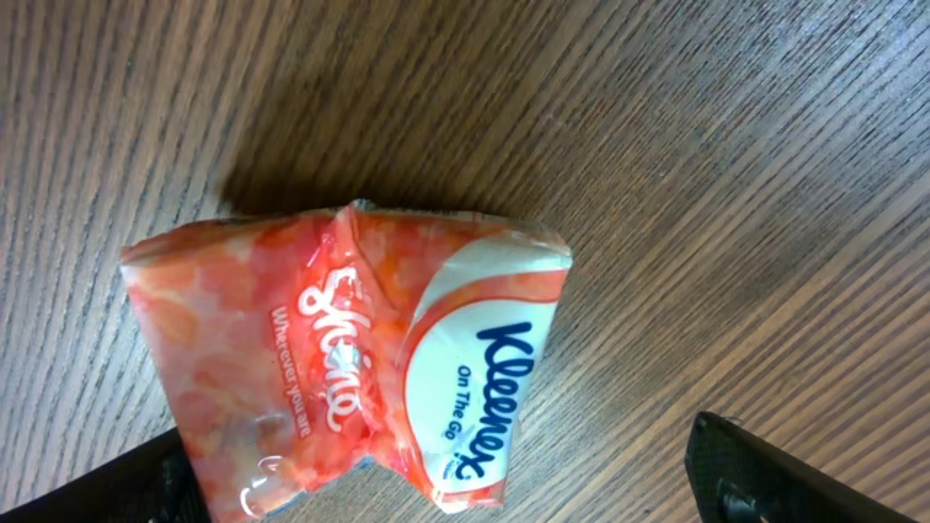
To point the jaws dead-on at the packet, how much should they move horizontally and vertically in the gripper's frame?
20 mm to the left, 27 mm up

